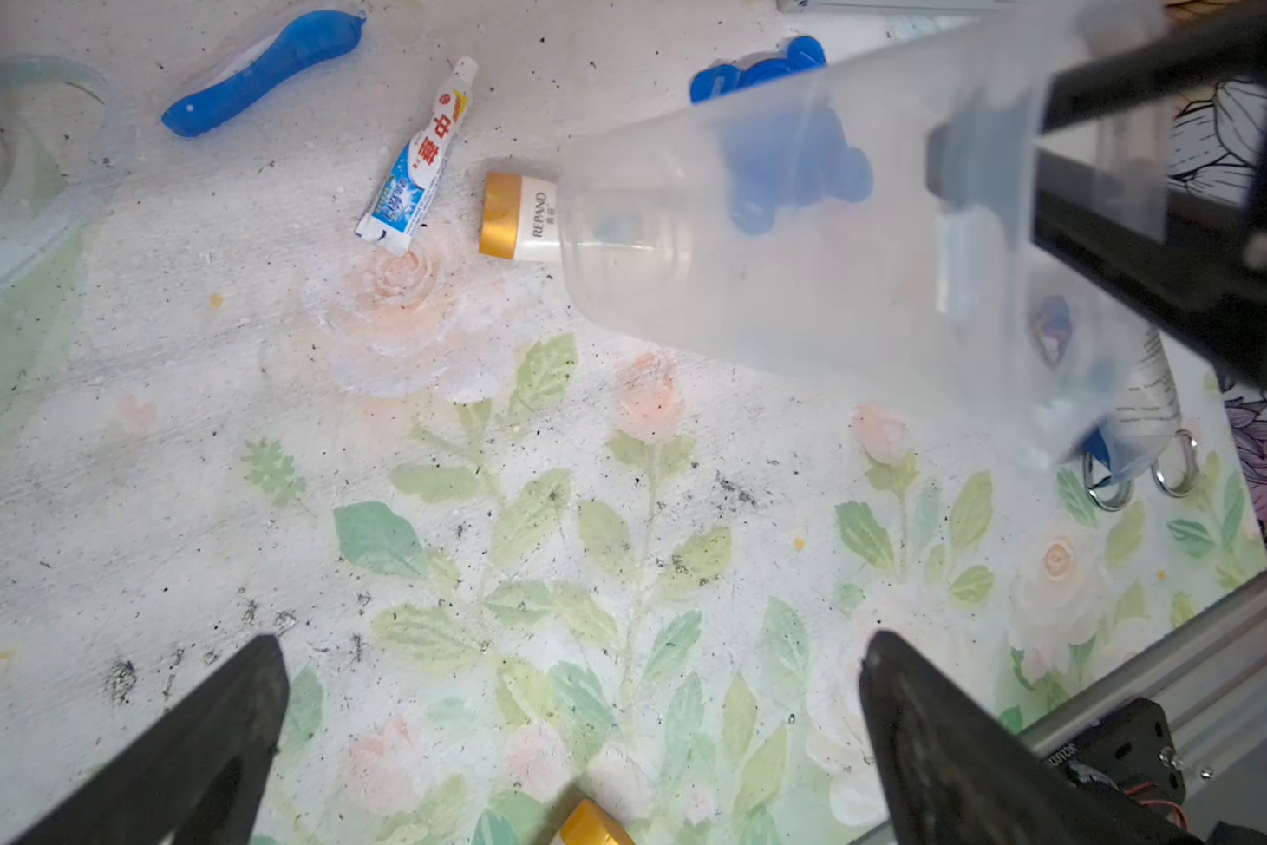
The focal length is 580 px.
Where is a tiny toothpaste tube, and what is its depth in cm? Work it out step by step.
Position in the image: (405, 195)
Endpoints: (378, 245), (472, 60)
Size in the image = sqrt((472 - 378)^2 + (245 - 60)^2) = 208 px
True size ≈ 10.5 cm
Distance = focal length * true size / size in the image = 580 * 10.5 / 208 = 29.3 cm
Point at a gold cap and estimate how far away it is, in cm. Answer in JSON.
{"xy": [504, 188], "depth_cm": 30.7}
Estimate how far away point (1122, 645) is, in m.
0.414
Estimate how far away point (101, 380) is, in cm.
27.5
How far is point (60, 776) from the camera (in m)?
0.259
